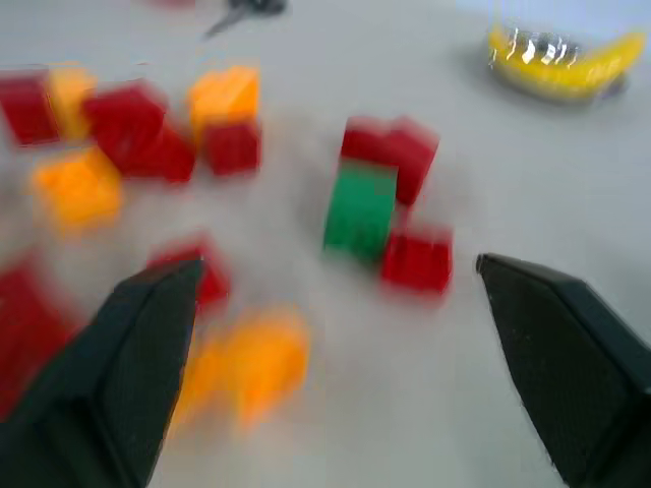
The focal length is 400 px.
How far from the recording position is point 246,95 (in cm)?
27.7

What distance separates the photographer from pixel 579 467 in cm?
6.6

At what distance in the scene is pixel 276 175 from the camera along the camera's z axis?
266 millimetres

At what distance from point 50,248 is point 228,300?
9.7 cm

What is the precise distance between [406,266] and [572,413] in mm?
128

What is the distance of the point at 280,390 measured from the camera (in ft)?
0.519

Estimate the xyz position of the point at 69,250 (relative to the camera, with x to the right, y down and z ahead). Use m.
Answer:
(-0.126, 0.003, 0.200)

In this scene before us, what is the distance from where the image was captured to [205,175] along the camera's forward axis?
0.258 metres

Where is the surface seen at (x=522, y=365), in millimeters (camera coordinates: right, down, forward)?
(42, 25, 83)

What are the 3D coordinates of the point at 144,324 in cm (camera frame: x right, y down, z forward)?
(-2.9, 1.4, 6.7)

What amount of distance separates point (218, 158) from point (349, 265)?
0.330 feet

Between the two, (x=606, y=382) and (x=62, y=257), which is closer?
(x=606, y=382)

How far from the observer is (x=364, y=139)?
0.243m

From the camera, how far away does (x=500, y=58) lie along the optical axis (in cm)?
39.8

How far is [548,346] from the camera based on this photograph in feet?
0.239

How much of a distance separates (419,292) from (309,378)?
2.71 inches

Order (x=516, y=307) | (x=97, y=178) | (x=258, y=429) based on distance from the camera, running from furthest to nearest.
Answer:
(x=97, y=178) → (x=258, y=429) → (x=516, y=307)

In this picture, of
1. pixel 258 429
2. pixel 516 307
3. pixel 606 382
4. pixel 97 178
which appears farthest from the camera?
pixel 97 178

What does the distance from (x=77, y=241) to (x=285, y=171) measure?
0.129 metres

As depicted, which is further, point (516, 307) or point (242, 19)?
point (242, 19)

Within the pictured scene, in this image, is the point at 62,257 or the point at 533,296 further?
the point at 62,257

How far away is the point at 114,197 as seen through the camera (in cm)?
21.1

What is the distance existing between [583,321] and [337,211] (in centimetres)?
13.9
